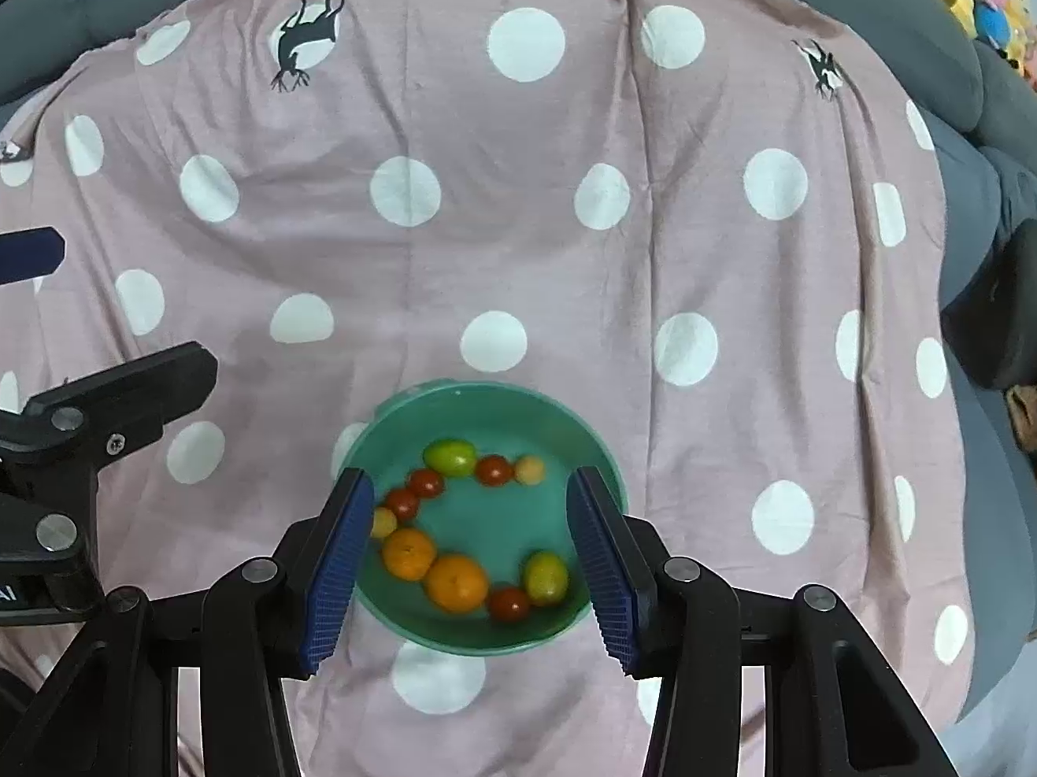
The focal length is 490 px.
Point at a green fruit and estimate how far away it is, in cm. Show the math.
Location: (452, 457)
Opposite edges: (423, 458), (476, 458)
Size in pixels = 476 - 423 = 53 px
Real size ≈ 4.5 cm
Distance from the camera = focal length * real size / size in pixels = 490 * 4.5 / 53 = 41.6 cm
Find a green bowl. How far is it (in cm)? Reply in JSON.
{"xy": [513, 521], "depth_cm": 38.5}
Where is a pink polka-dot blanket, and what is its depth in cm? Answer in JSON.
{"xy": [373, 169], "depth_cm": 41.8}
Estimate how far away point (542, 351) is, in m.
0.498
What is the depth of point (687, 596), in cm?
6.8
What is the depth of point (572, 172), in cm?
44.5
